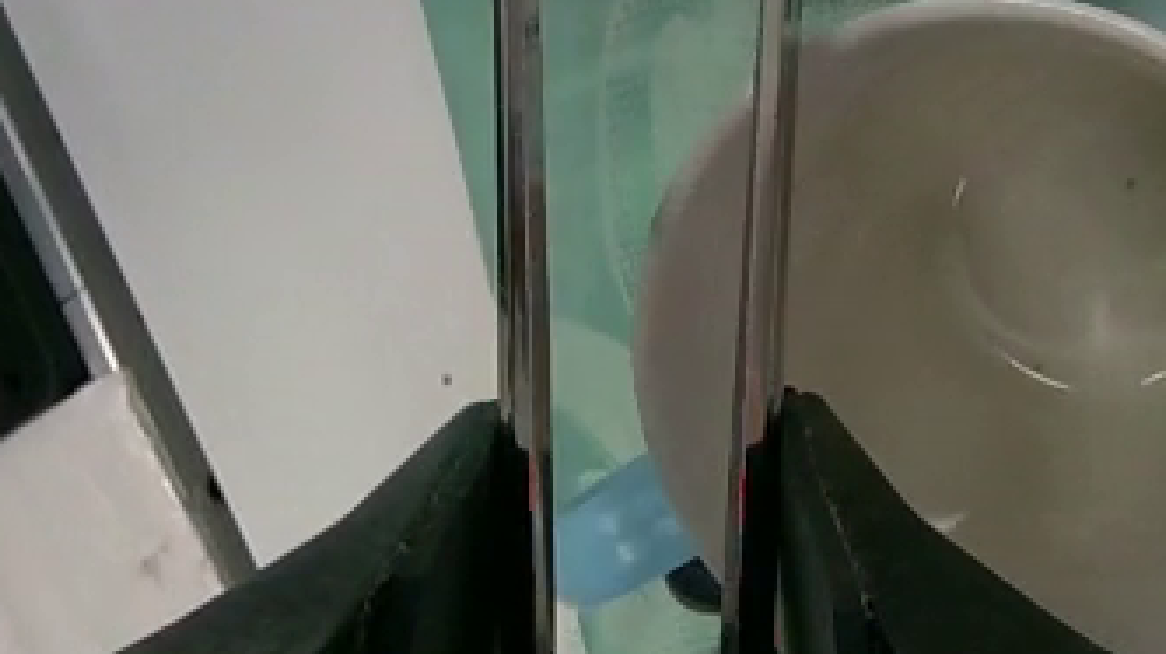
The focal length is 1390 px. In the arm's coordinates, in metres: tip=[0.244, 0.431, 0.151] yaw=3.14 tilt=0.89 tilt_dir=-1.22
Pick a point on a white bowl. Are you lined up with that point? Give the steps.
White bowl: at (1041, 337)
Spot straight below the gripper: (715, 392)
Gap right in the image ≈ 0.026 m
Gap up in the image ≈ -0.002 m
Image right, in the arm's axes = (cos(yaw), sin(yaw)) = (cos(3.14), sin(3.14)) = (-1.000, 0.002)
Image up, in the arm's axes = (-sin(yaw), cos(yaw)) = (-0.002, -1.000)
Move = gap right × image right + gap up × image up = 0.026 × (-1.000, 0.002) + (-0.002) × (-0.002, -1.000) = (-0.026, 0.002) m
Goal = tip + move = (0.244, 0.431) + (-0.026, 0.002) = (0.218, 0.433) m
Distance to move = √((-0.026)² + 0.002²) = 0.026 m
Lined up (within 0.02 m)? 0.026 ≥ 0.02, so no
